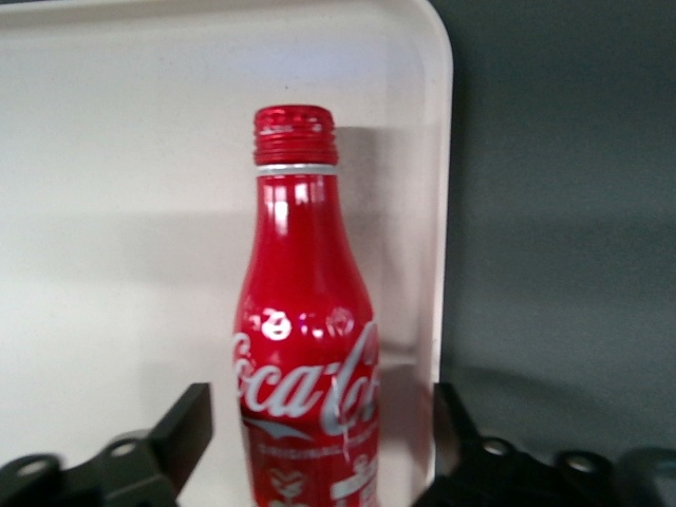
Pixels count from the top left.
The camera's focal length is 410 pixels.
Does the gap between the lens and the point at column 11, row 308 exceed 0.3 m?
Nope
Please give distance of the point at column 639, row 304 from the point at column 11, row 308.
0.290 m
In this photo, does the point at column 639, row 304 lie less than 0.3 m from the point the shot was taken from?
Yep
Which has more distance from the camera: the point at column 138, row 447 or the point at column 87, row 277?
The point at column 87, row 277
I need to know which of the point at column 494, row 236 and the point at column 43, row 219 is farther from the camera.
The point at column 43, row 219
